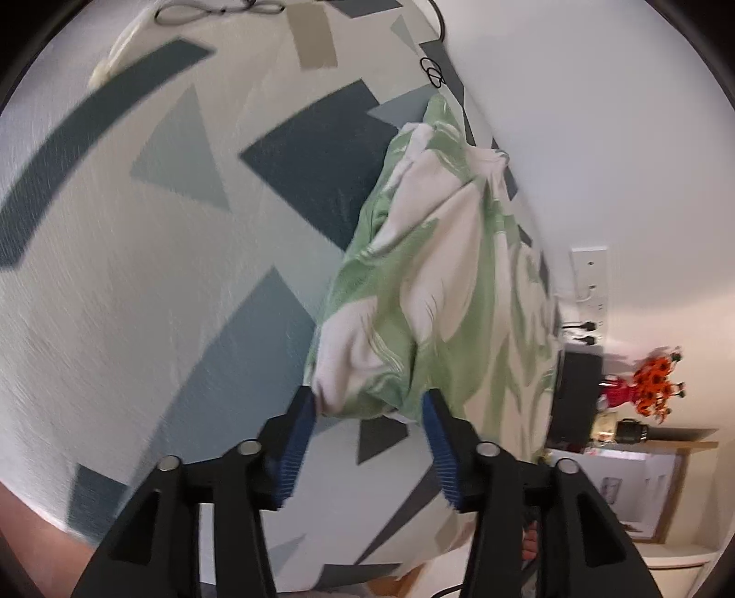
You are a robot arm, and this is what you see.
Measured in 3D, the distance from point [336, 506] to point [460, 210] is 21.5 cm.
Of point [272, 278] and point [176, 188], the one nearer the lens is point [176, 188].
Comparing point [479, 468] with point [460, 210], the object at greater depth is point [460, 210].
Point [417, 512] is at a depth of 22.0 cm.
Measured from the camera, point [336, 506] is 15.6 cm away.
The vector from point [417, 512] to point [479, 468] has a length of 20.7 cm.
